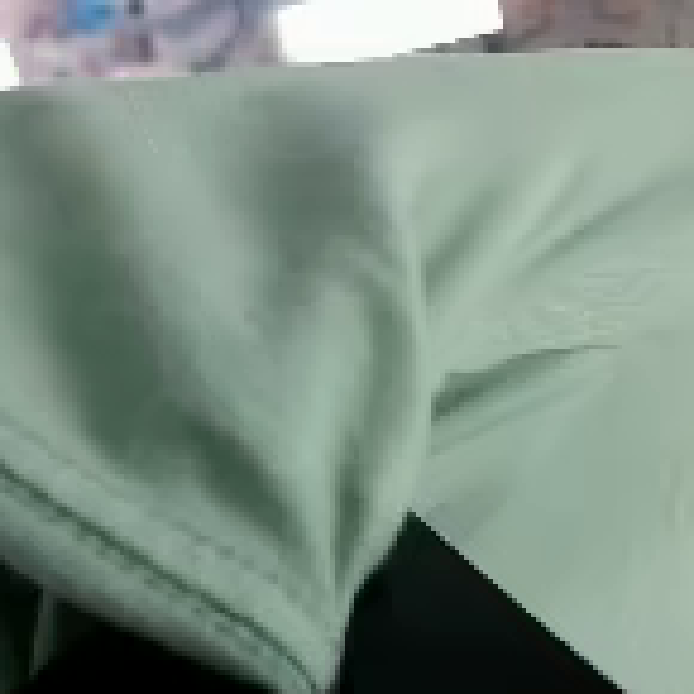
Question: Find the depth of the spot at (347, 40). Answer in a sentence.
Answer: Along the camera's viewing axis, the spot at (347, 40) is 0.300 m out.

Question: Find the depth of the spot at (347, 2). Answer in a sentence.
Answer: Along the camera's viewing axis, the spot at (347, 2) is 0.301 m out.

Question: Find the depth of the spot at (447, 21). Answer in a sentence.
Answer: Along the camera's viewing axis, the spot at (447, 21) is 0.332 m out.

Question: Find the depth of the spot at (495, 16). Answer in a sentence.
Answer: Along the camera's viewing axis, the spot at (495, 16) is 0.350 m out.

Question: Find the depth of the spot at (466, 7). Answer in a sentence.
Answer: Along the camera's viewing axis, the spot at (466, 7) is 0.340 m out.

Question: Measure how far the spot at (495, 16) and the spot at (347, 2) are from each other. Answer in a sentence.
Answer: Going straight from the spot at (495, 16) to the spot at (347, 2) covers 0.068 m.

